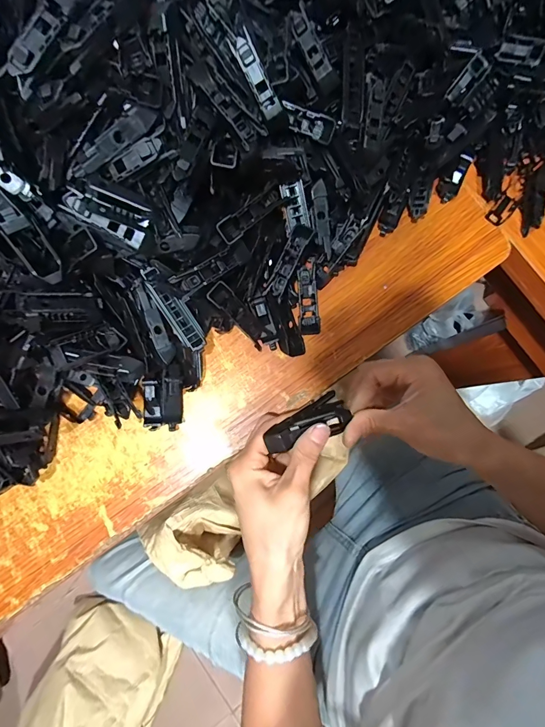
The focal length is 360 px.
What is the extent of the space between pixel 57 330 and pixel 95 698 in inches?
31.00

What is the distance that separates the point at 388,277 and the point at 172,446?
0.834ft

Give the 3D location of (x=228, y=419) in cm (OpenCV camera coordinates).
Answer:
(-3.9, 5.0, 32.4)

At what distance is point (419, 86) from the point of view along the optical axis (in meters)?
0.325

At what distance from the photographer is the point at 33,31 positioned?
205 mm

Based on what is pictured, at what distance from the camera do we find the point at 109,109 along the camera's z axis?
24.2cm

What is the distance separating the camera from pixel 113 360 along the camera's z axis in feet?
0.930

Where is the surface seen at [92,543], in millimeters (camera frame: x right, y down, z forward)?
(-152, 152, 303)

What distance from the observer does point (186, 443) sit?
0.318m

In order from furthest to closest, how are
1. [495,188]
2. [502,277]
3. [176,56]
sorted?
[502,277]
[495,188]
[176,56]

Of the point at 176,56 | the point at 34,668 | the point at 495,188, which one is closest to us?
the point at 176,56

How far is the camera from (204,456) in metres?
0.317

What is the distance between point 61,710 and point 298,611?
2.402 feet

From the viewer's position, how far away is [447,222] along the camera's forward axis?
13.94 inches

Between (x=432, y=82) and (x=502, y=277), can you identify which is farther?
(x=502, y=277)

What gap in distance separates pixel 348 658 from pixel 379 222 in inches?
16.03

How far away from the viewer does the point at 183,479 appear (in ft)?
1.024

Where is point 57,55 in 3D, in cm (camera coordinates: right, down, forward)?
(-12.8, -18.4, 21.4)

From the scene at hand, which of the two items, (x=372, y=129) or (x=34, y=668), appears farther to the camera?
(x=34, y=668)

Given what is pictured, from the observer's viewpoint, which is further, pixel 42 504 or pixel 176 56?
pixel 42 504

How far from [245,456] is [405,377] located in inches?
5.14

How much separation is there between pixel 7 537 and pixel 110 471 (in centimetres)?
9.6

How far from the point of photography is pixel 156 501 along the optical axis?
310mm
